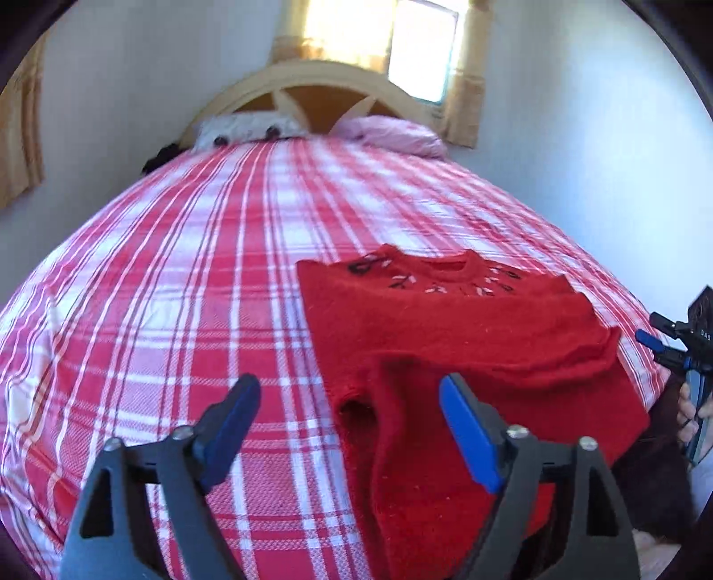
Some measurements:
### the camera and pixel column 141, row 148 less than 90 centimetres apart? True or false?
False.

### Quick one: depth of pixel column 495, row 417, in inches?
Approximately 3.1 inches.

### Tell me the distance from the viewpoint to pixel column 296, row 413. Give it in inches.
Approximately 7.8 inches.

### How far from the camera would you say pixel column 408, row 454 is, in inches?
Approximately 6.5 inches.

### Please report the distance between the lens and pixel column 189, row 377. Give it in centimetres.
Approximately 20.3 centimetres.

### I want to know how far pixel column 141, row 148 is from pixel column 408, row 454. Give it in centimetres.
Approximately 233.3 centimetres.

